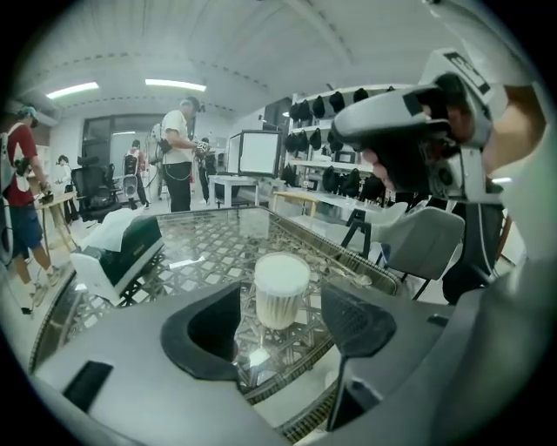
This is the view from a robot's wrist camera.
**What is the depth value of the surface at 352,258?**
The range from the camera to the surface at 352,258 is 29.3 centimetres.

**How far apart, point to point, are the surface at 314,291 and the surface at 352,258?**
The distance from the surface at 314,291 to the surface at 352,258 is 14.3 centimetres.

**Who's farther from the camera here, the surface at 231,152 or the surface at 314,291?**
Out of the surface at 231,152 and the surface at 314,291, the one further from the camera is the surface at 231,152.

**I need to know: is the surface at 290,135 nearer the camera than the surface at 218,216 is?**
no

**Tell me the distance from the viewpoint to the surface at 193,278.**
From the viewpoint of this photo, the surface at 193,278 is 20.2 centimetres away.

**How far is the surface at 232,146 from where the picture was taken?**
From where the picture was taken, the surface at 232,146 is about 139.3 centimetres away.

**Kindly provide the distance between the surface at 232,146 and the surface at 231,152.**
As the crow flies, the surface at 232,146 to the surface at 231,152 is 6.8 centimetres.

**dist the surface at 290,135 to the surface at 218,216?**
distance from the surface at 290,135 to the surface at 218,216 is roughly 155.7 centimetres

